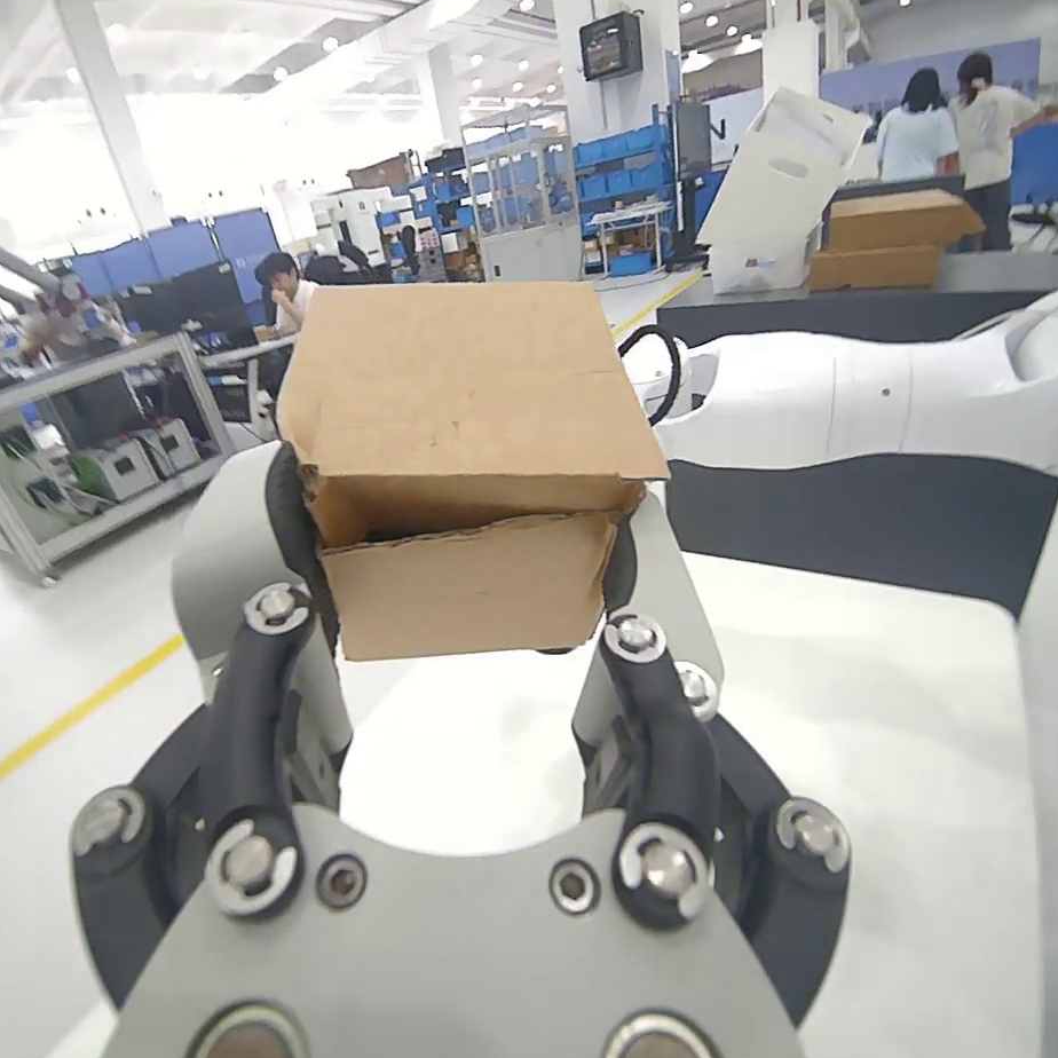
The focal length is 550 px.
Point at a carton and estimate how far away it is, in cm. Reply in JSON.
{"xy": [472, 437], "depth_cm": 11.3}
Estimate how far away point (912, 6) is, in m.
6.565
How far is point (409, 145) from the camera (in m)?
7.440
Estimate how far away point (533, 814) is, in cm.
50.1
